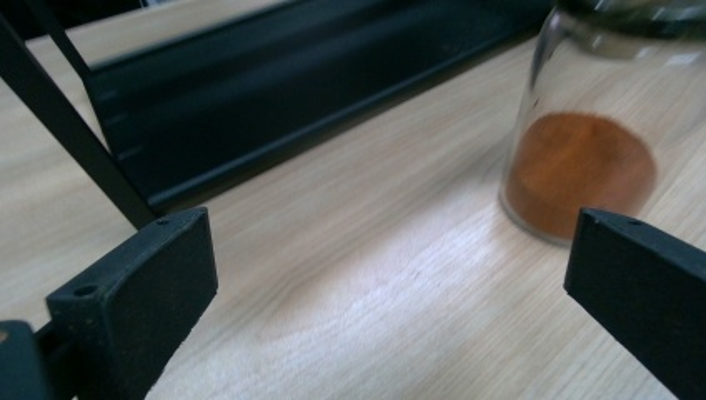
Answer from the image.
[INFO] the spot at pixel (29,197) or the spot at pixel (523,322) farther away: the spot at pixel (29,197)
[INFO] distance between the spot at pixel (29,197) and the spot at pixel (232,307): 17.0 cm
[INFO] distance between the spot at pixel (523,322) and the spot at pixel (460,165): 10.0 cm
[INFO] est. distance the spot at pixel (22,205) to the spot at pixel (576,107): 30.6 cm
